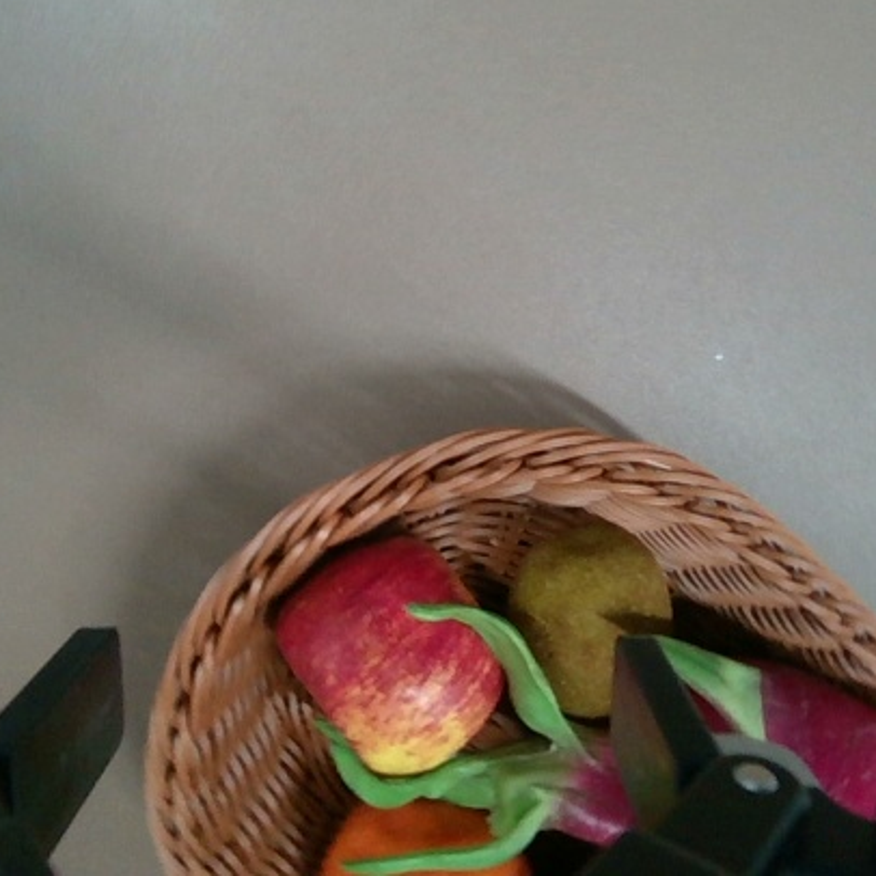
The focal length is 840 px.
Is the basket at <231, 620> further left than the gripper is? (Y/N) Y.
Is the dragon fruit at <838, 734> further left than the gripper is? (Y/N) N.
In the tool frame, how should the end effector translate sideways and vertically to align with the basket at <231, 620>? Move 4.8 cm left and 2.3 cm down.
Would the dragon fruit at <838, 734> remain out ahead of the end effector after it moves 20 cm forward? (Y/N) N.
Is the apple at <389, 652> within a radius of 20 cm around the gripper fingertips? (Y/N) Y.
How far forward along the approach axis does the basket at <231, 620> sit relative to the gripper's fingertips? The basket at <231, 620> is 9.0 cm ahead.
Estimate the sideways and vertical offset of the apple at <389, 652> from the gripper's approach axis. Shift 0.1 cm right and 2.8 cm down.
